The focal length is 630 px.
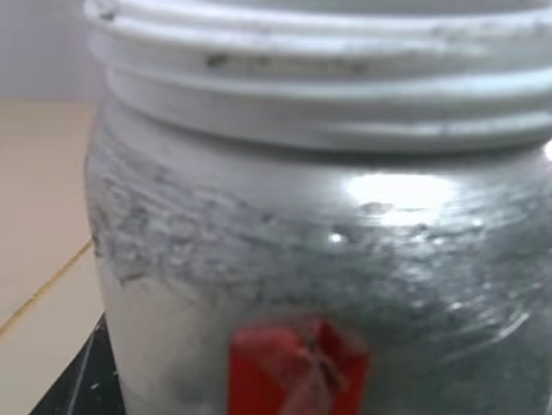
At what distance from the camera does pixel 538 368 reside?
57 millimetres

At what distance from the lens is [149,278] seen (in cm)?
5.5

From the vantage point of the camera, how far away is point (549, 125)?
57mm

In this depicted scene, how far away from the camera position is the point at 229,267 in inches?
2.15

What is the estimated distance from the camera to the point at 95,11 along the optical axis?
5.6 cm

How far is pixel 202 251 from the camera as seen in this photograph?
0.055 m

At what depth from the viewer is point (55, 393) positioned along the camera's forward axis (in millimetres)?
66

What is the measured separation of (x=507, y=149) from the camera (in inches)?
2.24
